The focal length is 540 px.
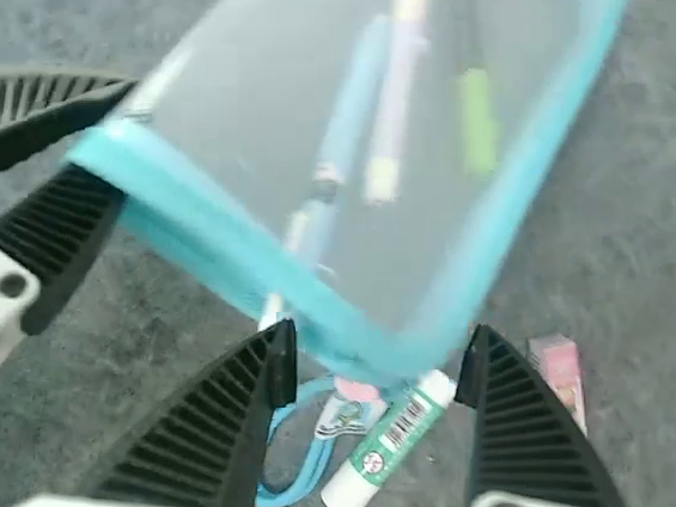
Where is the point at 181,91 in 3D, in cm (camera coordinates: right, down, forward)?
(-5.4, -5.6, 18.6)

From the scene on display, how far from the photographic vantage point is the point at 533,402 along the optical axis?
102 mm

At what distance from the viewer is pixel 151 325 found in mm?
253

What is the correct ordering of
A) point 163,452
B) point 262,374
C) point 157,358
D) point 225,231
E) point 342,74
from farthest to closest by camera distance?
point 157,358 → point 342,74 → point 225,231 → point 262,374 → point 163,452

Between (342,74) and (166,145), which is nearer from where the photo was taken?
(166,145)

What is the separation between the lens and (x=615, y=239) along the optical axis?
10.39 inches

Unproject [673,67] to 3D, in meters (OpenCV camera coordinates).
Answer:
(0.161, -0.090, 0.258)

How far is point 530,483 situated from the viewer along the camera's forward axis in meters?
0.084

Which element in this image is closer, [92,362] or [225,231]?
[225,231]

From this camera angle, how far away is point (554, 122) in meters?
0.253

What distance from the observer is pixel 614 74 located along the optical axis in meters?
0.256

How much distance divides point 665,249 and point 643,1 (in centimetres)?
11.9

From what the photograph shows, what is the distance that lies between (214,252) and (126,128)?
4.5cm

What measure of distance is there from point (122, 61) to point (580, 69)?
209 millimetres

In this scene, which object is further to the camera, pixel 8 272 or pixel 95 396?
pixel 95 396

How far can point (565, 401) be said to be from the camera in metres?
0.255

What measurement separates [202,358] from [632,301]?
212 millimetres

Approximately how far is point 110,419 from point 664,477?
0.278 m

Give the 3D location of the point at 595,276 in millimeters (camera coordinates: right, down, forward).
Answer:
(127, 11, 265)

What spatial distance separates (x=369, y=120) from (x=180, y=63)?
0.256 feet

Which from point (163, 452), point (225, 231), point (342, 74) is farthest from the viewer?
point (342, 74)

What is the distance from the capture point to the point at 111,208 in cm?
15.7

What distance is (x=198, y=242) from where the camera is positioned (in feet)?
0.539
